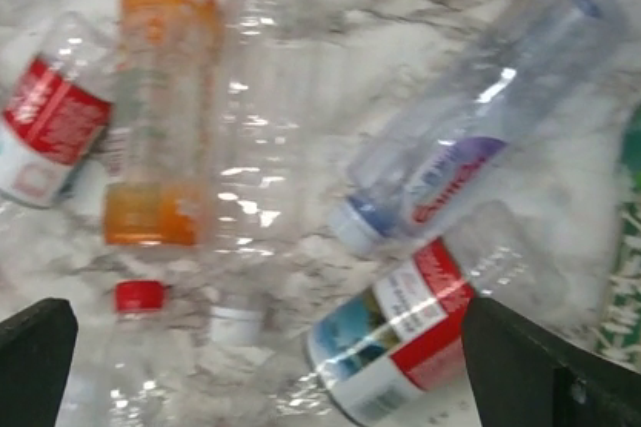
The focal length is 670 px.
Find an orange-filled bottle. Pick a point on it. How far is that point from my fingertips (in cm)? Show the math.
Where the fingertips would meet: at (263, 311), depth: about 14.9 cm
Orange-filled bottle: at (156, 200), depth: about 39.5 cm
Forward = object depth - fingertip depth = 39.5 - 14.9 = 24.6 cm
Right of the fingertips: about -7.5 cm
Down from the fingertips: about -3.5 cm
Total distance = sqrt(forward^2 + right^2 + down^2) = sqrt(24.6^2 + (-7.5)^2 + (-3.5)^2) = 26.0 cm
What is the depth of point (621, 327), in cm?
29.2
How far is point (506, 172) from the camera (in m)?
0.374
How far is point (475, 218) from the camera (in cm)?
33.3
